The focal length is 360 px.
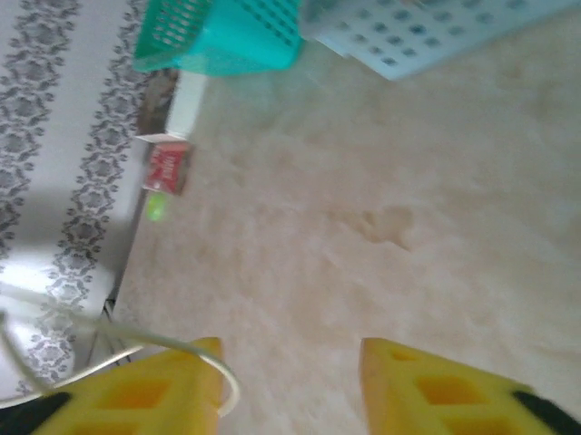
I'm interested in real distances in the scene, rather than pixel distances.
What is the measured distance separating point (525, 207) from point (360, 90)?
0.505 ft

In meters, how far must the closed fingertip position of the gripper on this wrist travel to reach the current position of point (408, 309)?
0.14

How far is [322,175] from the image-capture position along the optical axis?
11.46 inches

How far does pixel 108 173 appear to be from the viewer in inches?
25.65

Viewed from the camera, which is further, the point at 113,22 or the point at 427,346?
the point at 113,22

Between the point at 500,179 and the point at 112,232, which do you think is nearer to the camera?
the point at 500,179

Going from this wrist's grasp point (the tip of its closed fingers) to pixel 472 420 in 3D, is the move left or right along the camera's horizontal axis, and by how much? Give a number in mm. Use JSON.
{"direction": "right", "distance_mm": 29}

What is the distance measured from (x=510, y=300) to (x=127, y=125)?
0.67 m

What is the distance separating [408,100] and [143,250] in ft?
1.60

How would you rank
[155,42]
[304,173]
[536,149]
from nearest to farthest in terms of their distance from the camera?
1. [536,149]
2. [304,173]
3. [155,42]

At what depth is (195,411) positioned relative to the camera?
0.07 m

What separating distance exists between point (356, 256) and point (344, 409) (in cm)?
9.9

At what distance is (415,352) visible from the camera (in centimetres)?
8.1

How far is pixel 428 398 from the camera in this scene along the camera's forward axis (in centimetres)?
7.0

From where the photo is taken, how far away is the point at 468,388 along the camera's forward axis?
0.07 meters

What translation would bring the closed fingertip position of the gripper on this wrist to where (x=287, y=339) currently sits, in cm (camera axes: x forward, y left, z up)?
(18.9, 0.3, -5.8)

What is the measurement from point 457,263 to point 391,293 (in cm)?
4.4

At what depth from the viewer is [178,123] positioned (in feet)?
1.68

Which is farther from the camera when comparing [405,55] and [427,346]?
[405,55]

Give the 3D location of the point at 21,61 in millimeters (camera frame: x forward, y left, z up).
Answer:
(547, 417, 248)

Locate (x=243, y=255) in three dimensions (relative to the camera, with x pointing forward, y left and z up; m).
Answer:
(0.355, 0.047, -0.033)

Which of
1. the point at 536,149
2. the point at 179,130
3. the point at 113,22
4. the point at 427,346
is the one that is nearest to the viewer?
the point at 536,149

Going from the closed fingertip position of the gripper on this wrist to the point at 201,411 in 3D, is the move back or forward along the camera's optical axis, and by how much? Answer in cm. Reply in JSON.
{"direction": "back", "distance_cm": 2.1}

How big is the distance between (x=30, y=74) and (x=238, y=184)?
0.43 metres

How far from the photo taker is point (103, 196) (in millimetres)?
652

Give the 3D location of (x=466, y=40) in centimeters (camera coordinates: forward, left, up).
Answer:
(20.4, -10.1, 10.5)

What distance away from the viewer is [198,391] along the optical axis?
0.07m
